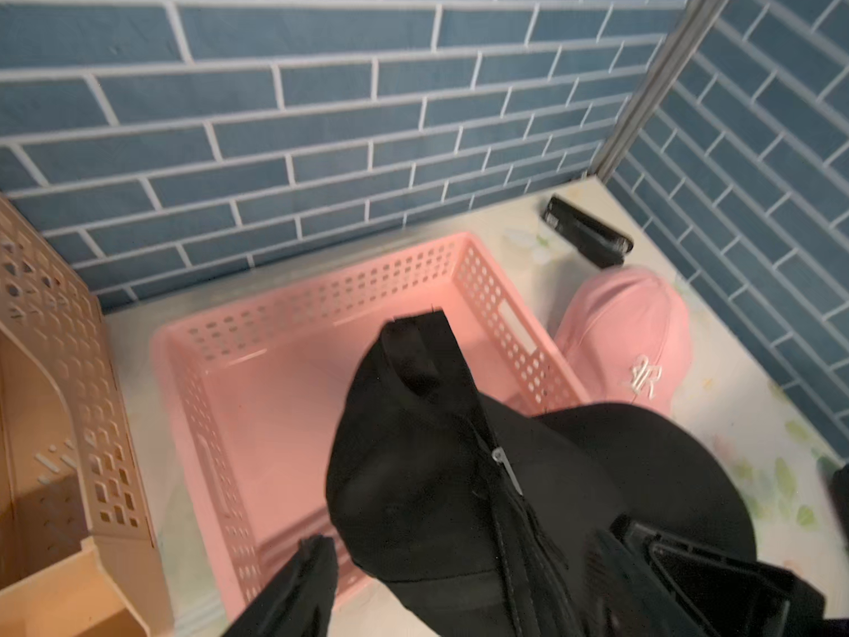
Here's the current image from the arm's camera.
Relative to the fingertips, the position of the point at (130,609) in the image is lower.
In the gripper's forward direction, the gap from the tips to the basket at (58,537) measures 13.7 centimetres.
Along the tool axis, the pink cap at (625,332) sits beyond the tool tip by 31.9 centimetres.
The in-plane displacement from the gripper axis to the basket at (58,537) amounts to 32.5 centimetres left and 19.2 centimetres down.
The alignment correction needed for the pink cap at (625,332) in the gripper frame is 19.2 centimetres right and 11.4 centimetres down.
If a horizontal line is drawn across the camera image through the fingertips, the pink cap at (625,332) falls above it.
